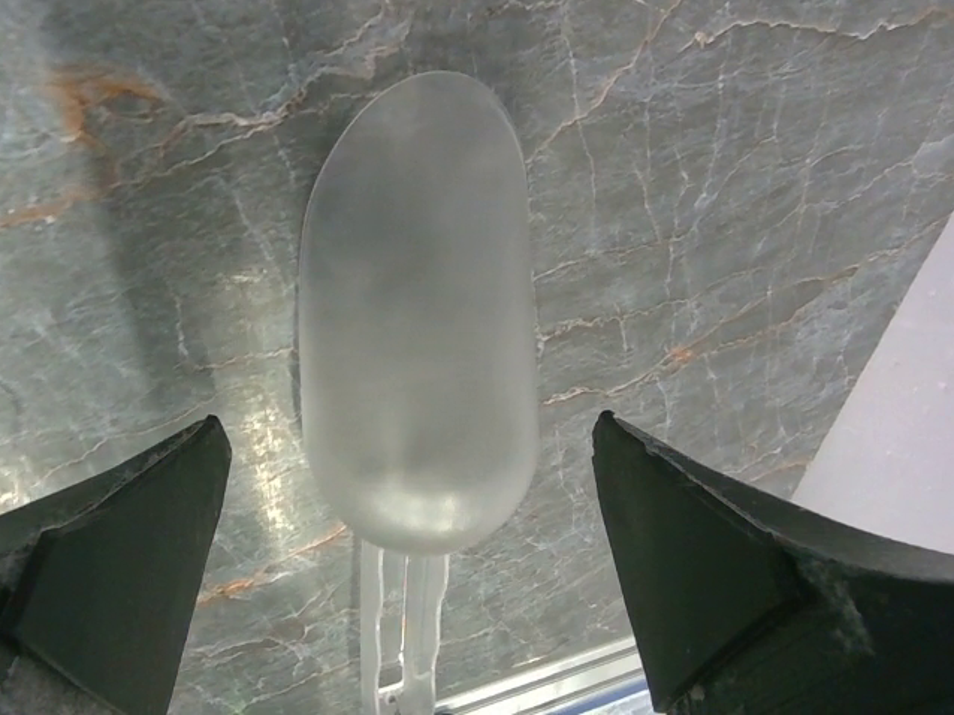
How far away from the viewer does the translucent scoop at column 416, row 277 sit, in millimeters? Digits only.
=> 159
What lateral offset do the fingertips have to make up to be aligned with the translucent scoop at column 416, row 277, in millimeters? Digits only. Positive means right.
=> +2
